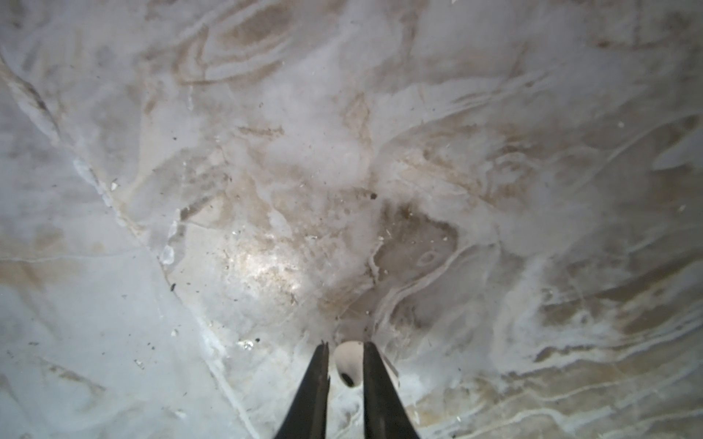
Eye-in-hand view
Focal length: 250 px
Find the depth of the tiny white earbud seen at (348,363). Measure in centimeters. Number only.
10.2
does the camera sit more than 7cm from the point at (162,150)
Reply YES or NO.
YES
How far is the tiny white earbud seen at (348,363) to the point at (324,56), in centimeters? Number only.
11.5
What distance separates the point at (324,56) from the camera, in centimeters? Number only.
9.5
